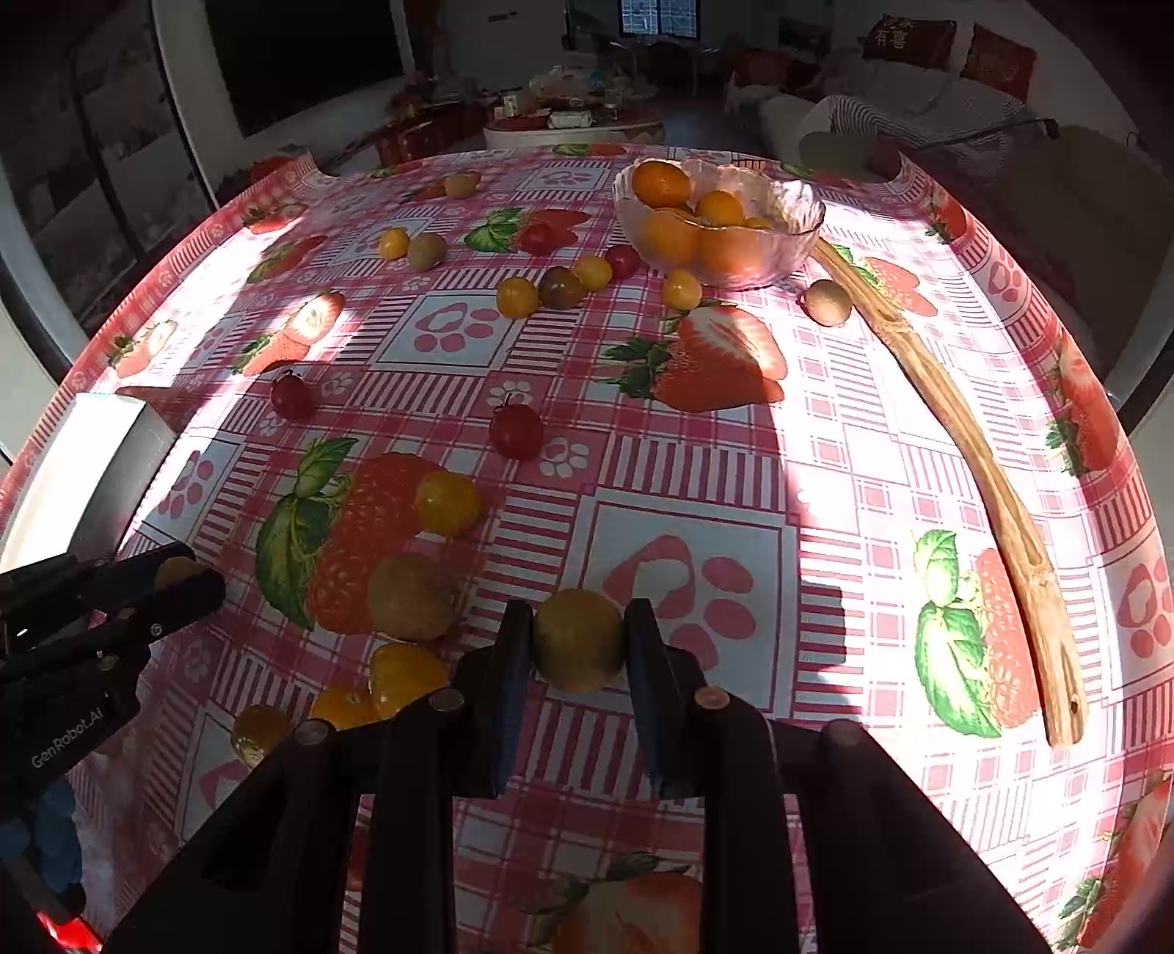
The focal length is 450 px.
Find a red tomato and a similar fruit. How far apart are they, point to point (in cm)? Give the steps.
Red tomato: pixel (515, 428), depth ≈ 15.5 cm
Similar fruit: pixel (405, 671), depth ≈ 10.6 cm
Difference across the image ≈ 7.3 cm
Depth difference = 15.5 - 10.6 = 4.9 cm
Total distance = sqrt(difference across the image^2 + depth difference^2) = sqrt(7.3^2 + 4.9^2) = 8.8 cm
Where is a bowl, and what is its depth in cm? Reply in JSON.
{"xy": [727, 256], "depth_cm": 18.5}
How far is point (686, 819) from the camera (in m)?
0.098
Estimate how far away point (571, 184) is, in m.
0.323
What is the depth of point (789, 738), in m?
0.066
